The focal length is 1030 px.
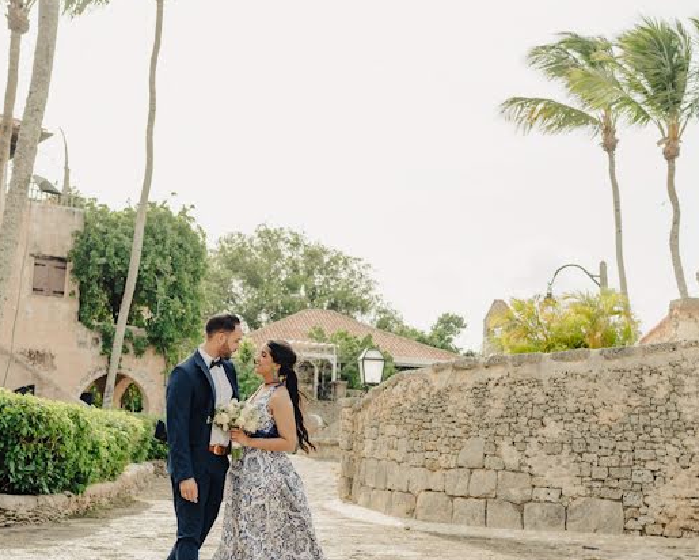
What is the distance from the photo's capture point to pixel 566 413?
43.3ft

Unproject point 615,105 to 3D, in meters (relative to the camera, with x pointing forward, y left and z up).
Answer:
(22.39, -5.80, 3.80)

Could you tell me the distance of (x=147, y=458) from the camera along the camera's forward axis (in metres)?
21.1

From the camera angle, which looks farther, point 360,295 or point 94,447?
point 360,295

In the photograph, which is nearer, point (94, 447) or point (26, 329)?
point (94, 447)

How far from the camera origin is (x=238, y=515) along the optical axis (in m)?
5.91

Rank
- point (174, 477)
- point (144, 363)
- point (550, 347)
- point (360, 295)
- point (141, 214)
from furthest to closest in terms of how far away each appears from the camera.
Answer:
point (360, 295) > point (144, 363) > point (141, 214) > point (550, 347) > point (174, 477)

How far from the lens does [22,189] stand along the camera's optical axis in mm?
12110

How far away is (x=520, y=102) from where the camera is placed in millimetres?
24916

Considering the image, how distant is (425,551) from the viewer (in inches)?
405

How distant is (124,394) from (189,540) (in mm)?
30439

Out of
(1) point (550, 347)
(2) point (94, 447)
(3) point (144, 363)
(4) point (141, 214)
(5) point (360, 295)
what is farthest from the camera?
(5) point (360, 295)

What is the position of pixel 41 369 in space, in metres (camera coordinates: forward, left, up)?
(27.05, 8.03, -2.33)

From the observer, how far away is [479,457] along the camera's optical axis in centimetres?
1378

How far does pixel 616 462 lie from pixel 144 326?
18.0 metres

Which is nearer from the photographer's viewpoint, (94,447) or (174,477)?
(174,477)

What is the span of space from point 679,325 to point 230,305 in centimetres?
4322

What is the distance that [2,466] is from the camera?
10.6 meters

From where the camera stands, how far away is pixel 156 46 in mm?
24279

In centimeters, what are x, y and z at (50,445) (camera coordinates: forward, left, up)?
(1094, 315, -175)

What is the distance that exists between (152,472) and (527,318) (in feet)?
25.6

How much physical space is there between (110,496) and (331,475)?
427 inches

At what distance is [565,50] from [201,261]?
1171 cm
